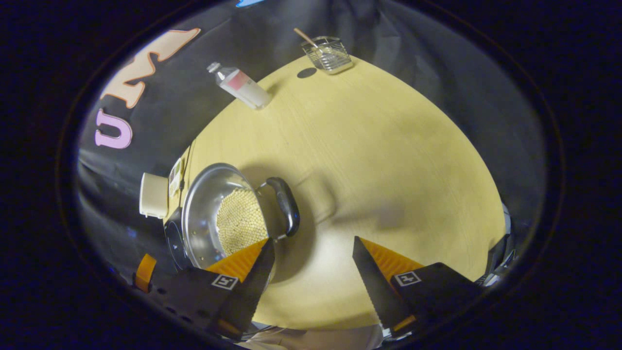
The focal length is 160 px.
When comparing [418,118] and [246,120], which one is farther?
[246,120]

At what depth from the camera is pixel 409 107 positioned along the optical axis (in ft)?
0.613

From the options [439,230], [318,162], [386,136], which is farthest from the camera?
[318,162]

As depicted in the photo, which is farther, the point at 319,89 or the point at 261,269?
the point at 319,89

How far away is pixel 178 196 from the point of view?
45.2 centimetres

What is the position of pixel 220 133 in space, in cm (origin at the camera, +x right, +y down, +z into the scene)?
(-27.8, -15.9, 40.1)

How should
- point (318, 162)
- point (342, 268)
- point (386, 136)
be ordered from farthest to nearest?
point (318, 162) > point (386, 136) > point (342, 268)

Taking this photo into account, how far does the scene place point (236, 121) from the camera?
0.379m

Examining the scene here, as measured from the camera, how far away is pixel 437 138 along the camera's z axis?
0.521 feet

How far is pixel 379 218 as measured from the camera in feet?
0.573

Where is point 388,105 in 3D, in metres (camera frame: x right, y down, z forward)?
(0.125, -0.135, 0.204)

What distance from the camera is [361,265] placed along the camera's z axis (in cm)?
11.2

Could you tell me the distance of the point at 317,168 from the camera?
0.757 feet

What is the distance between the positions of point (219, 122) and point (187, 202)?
338 millimetres

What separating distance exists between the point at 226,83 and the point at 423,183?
396 mm

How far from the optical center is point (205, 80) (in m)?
0.307

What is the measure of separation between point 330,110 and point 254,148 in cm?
17.6

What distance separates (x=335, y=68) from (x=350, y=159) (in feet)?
0.792

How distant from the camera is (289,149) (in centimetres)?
26.3

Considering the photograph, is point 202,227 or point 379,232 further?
point 202,227

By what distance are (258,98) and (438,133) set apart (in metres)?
0.367

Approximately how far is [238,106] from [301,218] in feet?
1.440

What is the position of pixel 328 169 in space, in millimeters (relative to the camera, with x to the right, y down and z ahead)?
(25, -16, 222)
